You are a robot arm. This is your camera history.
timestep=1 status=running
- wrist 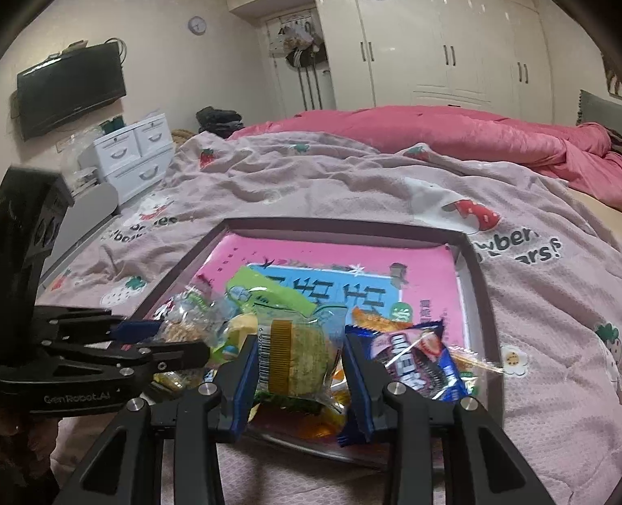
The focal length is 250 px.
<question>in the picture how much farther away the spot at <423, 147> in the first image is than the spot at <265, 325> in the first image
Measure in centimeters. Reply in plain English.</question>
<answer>by 32.3 centimetres</answer>
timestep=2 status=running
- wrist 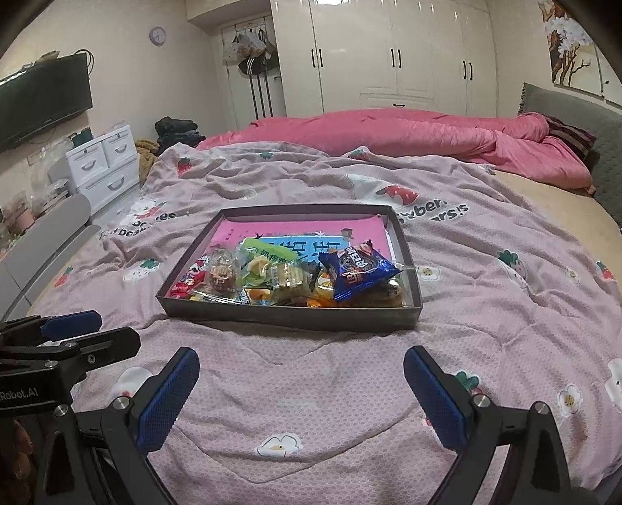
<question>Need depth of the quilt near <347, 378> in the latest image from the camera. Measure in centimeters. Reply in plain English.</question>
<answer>Approximately 19.9 centimetres.</answer>
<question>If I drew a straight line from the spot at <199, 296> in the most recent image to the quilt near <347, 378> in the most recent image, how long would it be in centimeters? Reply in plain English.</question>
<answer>About 18.2 centimetres, straight-line.</answer>
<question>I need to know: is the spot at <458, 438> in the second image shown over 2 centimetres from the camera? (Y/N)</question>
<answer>Y.</answer>
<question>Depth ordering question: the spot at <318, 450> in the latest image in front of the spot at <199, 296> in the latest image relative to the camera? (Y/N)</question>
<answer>Y.</answer>
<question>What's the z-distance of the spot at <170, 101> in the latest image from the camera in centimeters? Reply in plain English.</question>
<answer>Looks like 187.1 centimetres.</answer>
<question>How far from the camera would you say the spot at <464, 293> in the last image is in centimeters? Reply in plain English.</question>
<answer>Estimated at 25.7 centimetres.</answer>
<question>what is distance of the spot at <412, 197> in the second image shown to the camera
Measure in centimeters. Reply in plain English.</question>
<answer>Roughly 42.0 centimetres from the viewpoint.</answer>
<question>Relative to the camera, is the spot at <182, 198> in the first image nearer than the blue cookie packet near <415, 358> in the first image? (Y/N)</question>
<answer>N.</answer>
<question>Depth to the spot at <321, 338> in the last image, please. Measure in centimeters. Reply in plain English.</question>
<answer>24.0 centimetres or so.</answer>
